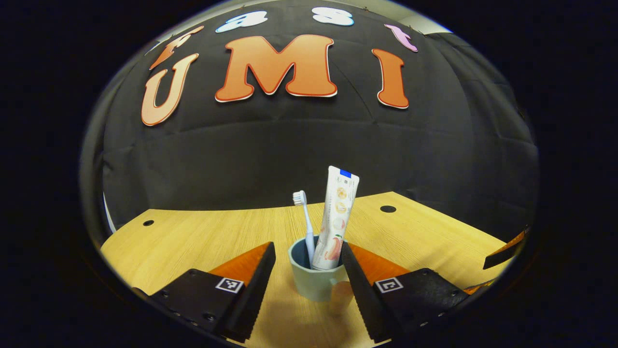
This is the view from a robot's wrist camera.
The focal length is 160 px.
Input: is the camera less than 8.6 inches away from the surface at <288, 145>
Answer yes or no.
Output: No
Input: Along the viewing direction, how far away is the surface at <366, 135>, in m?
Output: The surface at <366, 135> is at a depth of 0.495 meters.
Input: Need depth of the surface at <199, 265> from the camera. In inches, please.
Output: Seen from the camera, the surface at <199, 265> lies at a depth of 8.7 inches.
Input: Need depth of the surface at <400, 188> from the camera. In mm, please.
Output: The z-distance from the camera to the surface at <400, 188> is 602 millimeters.
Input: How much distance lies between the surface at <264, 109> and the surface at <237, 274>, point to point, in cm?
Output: Measured in 3D, the distance from the surface at <264, 109> to the surface at <237, 274> is 45.6 centimeters.
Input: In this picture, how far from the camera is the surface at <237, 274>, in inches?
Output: From the viewpoint of this photo, the surface at <237, 274> is 3.1 inches away.
